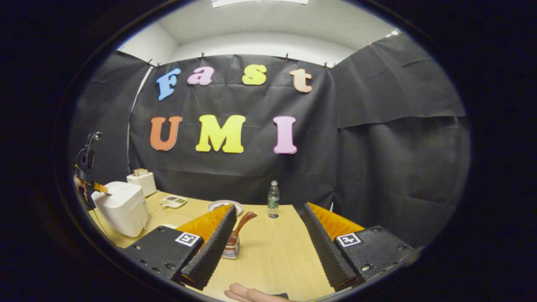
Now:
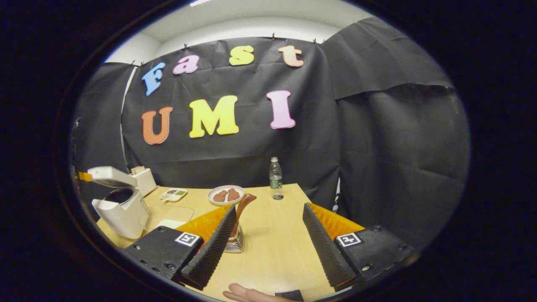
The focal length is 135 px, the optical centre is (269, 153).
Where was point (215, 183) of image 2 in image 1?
[216, 197]
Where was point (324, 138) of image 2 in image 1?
[322, 164]
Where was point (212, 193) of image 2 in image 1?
[212, 206]
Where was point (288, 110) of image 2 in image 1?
[292, 136]
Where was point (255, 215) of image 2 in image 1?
[251, 230]
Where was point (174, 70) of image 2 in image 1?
[189, 80]
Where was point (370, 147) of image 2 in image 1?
[364, 176]
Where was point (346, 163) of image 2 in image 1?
[340, 189]
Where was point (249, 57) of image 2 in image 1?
[262, 78]
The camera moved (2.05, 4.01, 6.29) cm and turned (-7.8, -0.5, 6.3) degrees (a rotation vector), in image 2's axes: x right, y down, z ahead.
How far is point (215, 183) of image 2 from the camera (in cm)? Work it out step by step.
Same point in image 1: (216, 197)
Lens distortion: too large to triangulate
Depth by eye ≈ 87.6 cm
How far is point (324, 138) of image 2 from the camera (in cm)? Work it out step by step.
Same point in image 1: (322, 164)
Lens distortion: small
Without the rotation = (322, 164) rotated by (7.8, 0.5, -6.3) degrees = (323, 140)
Disparity in y = 140 − 138 = 2 px, too small to triangulate
Depth by eye ≈ 92.2 cm
